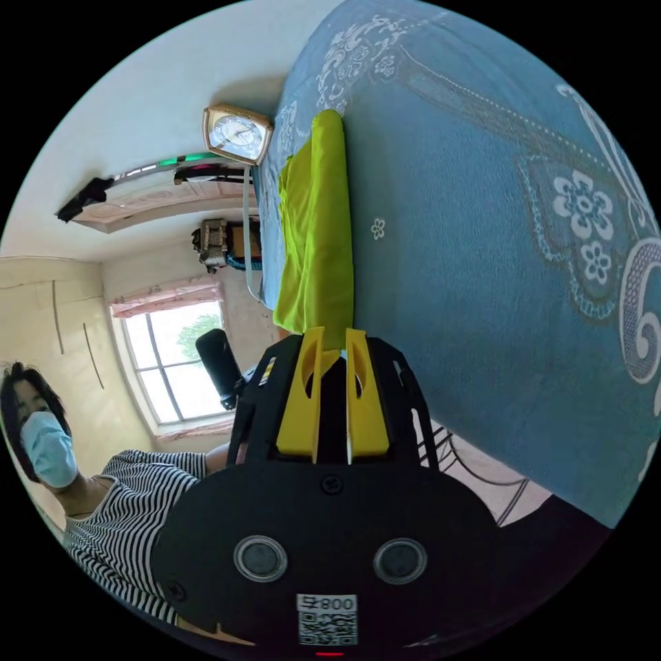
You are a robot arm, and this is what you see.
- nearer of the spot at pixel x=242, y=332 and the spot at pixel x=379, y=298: The spot at pixel x=379, y=298
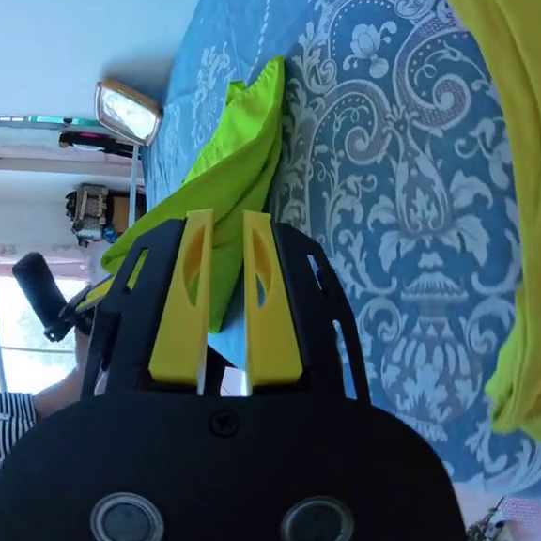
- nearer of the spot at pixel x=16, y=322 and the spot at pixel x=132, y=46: The spot at pixel x=132, y=46
